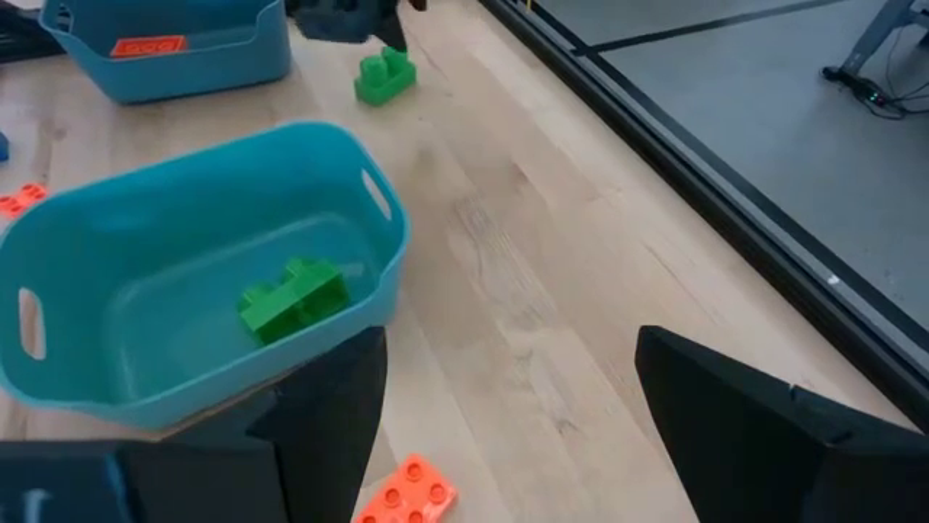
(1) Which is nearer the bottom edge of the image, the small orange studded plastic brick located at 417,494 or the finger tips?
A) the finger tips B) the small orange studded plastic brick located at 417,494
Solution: B)
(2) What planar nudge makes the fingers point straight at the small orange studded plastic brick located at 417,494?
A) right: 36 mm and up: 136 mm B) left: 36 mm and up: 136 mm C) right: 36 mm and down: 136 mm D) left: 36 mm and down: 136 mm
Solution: D)
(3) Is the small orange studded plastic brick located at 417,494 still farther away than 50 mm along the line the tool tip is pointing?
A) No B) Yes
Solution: B)
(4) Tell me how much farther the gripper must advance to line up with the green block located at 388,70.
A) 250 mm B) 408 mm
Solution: B)
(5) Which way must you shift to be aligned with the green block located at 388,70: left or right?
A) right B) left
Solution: B)
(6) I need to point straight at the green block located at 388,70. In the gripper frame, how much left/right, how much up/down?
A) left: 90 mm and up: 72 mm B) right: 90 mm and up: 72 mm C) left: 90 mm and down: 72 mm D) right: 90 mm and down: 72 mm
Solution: A)
